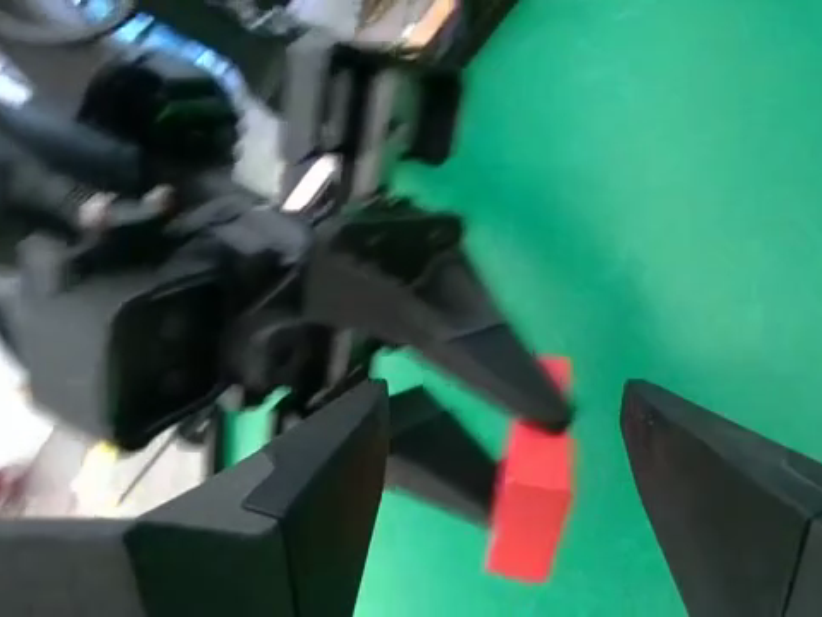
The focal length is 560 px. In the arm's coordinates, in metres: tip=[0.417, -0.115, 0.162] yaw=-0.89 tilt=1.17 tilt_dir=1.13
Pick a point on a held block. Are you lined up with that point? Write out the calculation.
Held block: at (535, 497)
Where the gripper would land if it went straight down: (812, 551)
Gap right in the picture ≈ -0.019 m
Gap up in the picture ≈ -0.006 m (measured in the arm's xy plane; from this camera angle, the point appears above the landing spot)
Picture right, in the arm's axes = (cos(yaw), sin(yaw)) = (cos(-0.89), sin(-0.89)) = (0.629, -0.777)
Picture up, in the arm's axes = (-sin(yaw), cos(yaw)) = (0.777, 0.629)
Move = gap right * picture right + gap up * picture up = -0.019 * (0.629, -0.777) + (-0.006) * (0.777, 0.629) = (-0.017, 0.011) m
Goal = tip + move = (0.417, -0.115) + (-0.017, 0.011) = (0.400, -0.104) m
Distance to move = sqrt((-0.017)^2 + 0.011^2) = 0.02025 m
Lined up (within 0.02 m)? 0.02025 >= 0.02, so no
